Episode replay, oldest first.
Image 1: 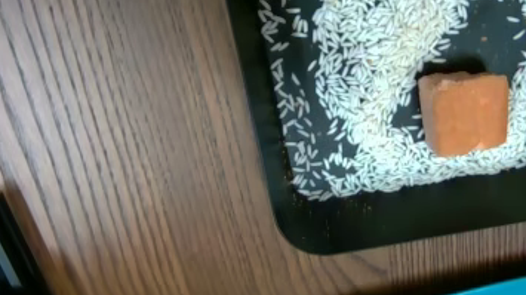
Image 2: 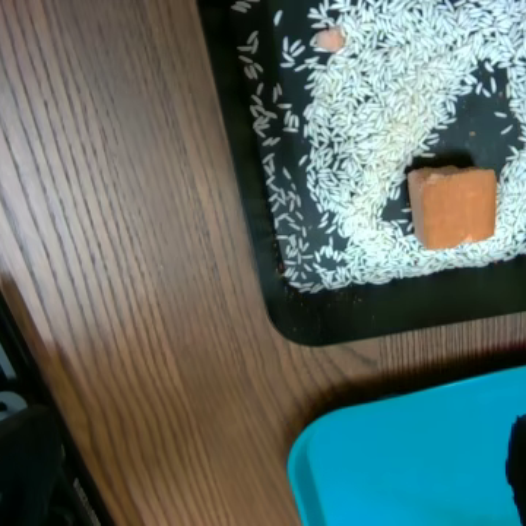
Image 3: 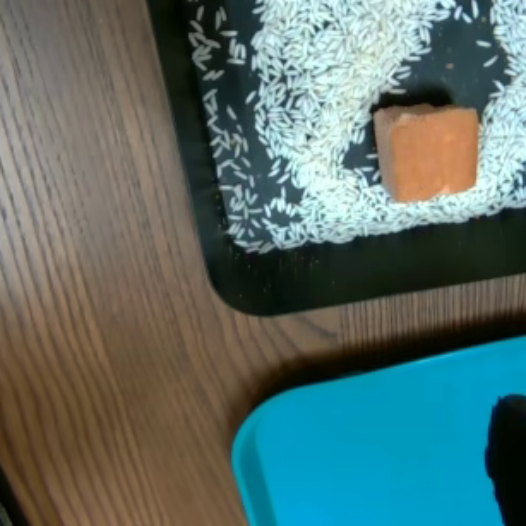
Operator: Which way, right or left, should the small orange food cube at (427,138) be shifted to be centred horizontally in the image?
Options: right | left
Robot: left
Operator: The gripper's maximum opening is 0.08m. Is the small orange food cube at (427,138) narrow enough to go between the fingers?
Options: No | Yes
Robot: Yes
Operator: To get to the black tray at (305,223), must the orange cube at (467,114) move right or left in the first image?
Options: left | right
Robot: left
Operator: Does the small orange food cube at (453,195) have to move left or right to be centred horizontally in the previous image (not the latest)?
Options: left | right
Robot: left
